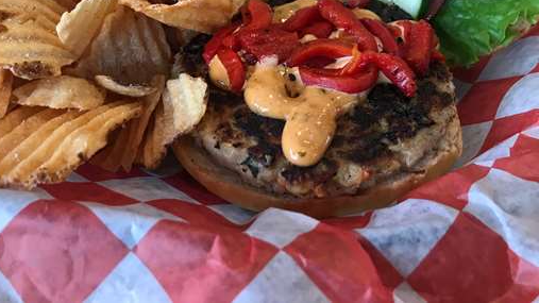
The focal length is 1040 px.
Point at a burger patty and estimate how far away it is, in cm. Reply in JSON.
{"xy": [354, 140], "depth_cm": 40.2}
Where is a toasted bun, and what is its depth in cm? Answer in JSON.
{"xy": [314, 205], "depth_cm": 39.8}
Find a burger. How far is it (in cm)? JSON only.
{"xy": [320, 105], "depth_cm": 40.2}
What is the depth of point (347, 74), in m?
0.413
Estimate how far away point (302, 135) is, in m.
0.391
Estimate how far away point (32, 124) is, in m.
0.402
